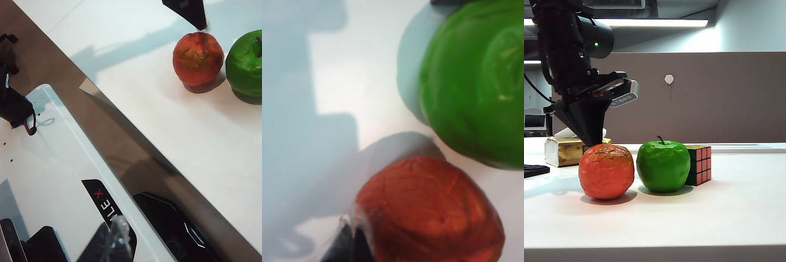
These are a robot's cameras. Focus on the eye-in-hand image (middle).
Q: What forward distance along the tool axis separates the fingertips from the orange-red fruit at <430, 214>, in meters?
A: 0.014 m ahead.
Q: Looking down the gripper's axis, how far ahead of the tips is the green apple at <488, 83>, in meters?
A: 0.019 m forward.
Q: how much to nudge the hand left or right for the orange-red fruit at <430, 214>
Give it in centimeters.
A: 3.2 cm right, approximately.
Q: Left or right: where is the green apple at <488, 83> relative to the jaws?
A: I'm going with right.
